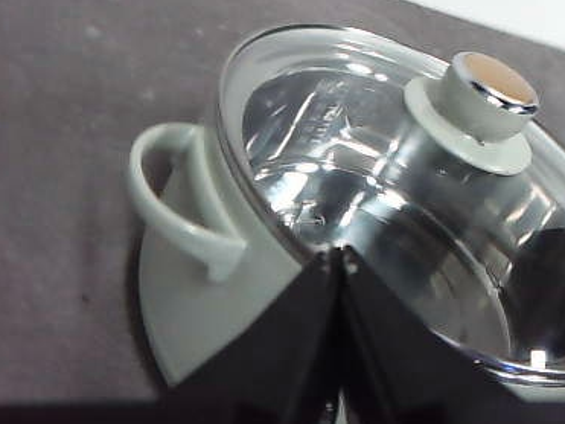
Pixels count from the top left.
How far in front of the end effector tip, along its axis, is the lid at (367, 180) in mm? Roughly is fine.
304 mm.
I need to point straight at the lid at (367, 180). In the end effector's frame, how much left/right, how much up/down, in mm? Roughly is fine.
Right 20 mm, down 121 mm.
